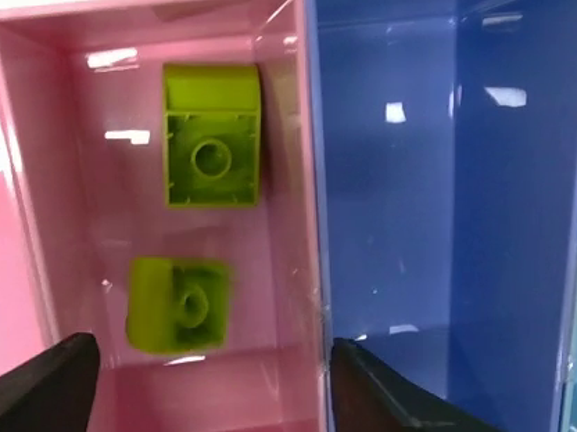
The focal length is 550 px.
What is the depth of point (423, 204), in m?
0.214
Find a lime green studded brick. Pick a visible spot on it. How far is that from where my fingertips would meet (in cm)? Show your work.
Where the fingertips would meet: pixel (206, 348), depth ≈ 14.9 cm
Lime green studded brick: pixel (211, 101), depth ≈ 17.7 cm
Forward = object depth − fingertip depth = 17.7 − 14.9 = 2.8 cm
Right of the fingertips ≈ 0.0 cm
Down from the fingertips ≈ -7.7 cm
Total distance = √(forward² + right² + down²) = √(2.8² + 0.0² + (-7.7)²) = 8.2 cm
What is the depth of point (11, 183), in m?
0.133
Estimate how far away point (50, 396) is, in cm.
11.4
